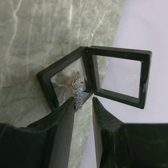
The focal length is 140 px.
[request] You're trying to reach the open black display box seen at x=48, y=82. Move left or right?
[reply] left
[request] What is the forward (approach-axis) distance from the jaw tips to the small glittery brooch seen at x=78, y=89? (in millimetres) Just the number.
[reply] 16
